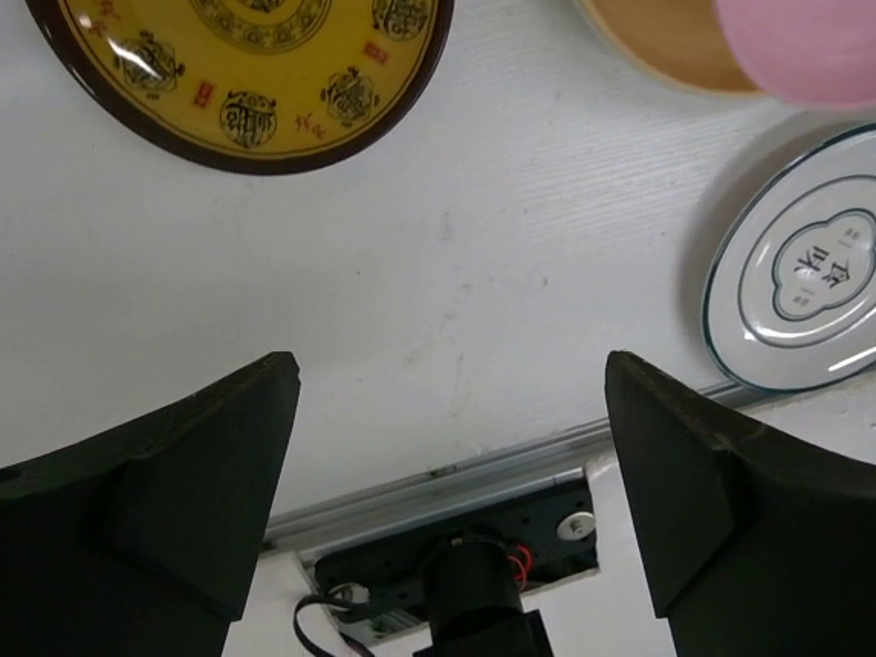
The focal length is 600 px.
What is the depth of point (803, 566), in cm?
6.0
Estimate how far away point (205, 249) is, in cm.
28.3
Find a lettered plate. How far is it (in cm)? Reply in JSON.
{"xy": [835, 263], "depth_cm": 36.8}
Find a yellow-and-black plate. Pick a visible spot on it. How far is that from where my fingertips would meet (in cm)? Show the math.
Where the fingertips would meet: pixel (447, 364), depth ≈ 14.9 cm
Yellow-and-black plate: pixel (263, 49), depth ≈ 23.7 cm
Forward = object depth - fingertip depth = 23.7 - 14.9 = 8.8 cm
Right of the fingertips ≈ -7.7 cm
Down from the fingertips ≈ -11.6 cm
Straight-line distance = √(forward² + right² + down²) = √(8.8² + (-7.7)² + (-11.6)²) = 16.5 cm
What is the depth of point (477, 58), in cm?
26.5
